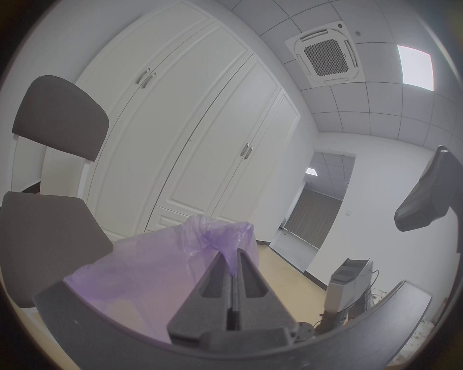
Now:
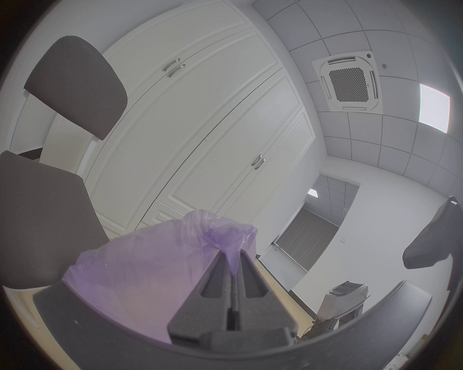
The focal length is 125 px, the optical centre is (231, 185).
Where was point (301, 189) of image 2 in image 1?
[297, 170]
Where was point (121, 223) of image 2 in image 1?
[128, 235]
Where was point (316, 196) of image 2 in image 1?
[315, 174]
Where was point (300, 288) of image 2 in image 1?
[314, 267]
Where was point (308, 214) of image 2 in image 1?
[311, 194]
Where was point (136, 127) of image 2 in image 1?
[122, 141]
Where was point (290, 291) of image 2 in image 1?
[305, 272]
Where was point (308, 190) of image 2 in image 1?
[305, 170]
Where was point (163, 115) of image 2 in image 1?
[145, 125]
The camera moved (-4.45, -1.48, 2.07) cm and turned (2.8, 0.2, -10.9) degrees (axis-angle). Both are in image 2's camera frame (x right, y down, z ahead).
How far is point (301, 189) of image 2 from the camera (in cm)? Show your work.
In image 1: (297, 170)
Lens distortion: too large to triangulate
Depth by eye: about 233.8 cm
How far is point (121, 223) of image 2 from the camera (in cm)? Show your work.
In image 1: (128, 235)
Lens distortion: too large to triangulate
Depth by eye: about 59.1 cm
